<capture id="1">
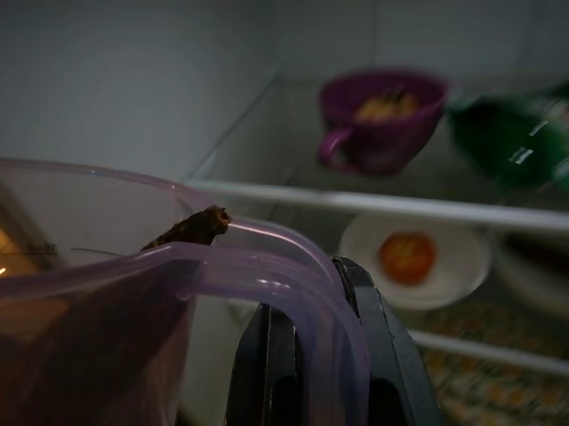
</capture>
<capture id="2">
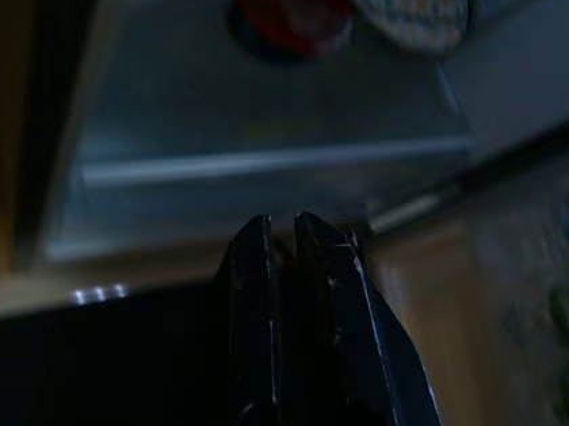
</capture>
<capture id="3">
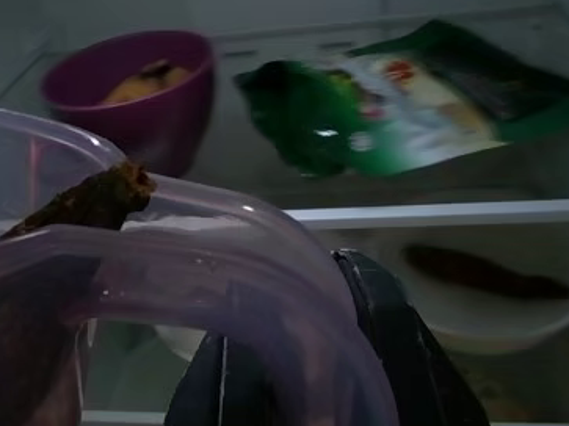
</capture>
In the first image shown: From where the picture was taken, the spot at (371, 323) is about 0.072 metres away.
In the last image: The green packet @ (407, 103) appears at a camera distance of 0.339 metres.
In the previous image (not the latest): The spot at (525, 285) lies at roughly 0.484 metres from the camera.
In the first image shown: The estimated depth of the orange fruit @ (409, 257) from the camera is 0.389 metres.
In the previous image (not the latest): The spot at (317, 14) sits 0.523 metres from the camera.
